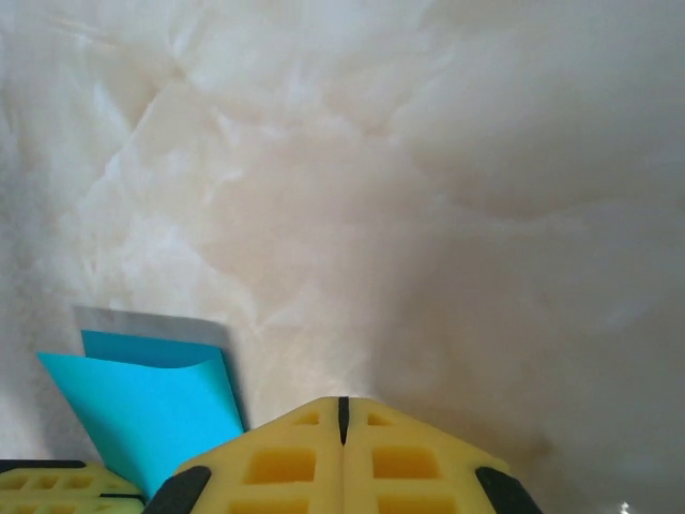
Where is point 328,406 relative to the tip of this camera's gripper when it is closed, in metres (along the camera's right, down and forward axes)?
(-0.004, -0.006, -0.009)

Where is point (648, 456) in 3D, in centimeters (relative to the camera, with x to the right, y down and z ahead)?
(5.2, 3.3, 7.1)

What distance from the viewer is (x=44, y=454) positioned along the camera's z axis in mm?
227

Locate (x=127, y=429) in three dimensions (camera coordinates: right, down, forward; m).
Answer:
(-0.085, 0.067, 0.166)

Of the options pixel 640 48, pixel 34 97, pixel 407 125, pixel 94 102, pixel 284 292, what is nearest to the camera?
pixel 640 48

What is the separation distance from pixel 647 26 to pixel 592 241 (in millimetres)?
33

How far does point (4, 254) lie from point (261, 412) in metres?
0.181

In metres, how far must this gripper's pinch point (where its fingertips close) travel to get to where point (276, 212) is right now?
0.053

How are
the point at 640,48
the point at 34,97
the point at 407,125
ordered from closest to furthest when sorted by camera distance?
the point at 640,48 < the point at 407,125 < the point at 34,97

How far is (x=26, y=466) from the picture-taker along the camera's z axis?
18.1 cm

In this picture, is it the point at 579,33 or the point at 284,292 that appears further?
the point at 284,292

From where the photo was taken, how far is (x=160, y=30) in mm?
121

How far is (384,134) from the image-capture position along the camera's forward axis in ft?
0.289

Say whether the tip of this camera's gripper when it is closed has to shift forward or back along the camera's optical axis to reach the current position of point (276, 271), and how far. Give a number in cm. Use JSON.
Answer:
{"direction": "forward", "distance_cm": 1.8}

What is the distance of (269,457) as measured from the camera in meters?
0.071

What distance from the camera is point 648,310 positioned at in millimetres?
68

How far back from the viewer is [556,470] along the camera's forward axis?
0.261 feet

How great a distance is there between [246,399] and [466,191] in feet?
0.290

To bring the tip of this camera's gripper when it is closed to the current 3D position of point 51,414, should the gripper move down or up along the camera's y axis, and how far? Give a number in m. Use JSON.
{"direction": "down", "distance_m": 0.043}

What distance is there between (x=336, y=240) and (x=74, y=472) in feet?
0.563

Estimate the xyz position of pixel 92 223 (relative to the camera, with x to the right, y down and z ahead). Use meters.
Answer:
(-0.096, -0.015, 0.160)

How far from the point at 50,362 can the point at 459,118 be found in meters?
0.197

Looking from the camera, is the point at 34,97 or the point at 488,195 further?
the point at 34,97

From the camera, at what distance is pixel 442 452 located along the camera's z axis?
6.7 centimetres

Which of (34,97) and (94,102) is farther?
(34,97)

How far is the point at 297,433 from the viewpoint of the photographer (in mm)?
74

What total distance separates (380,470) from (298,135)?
0.242ft
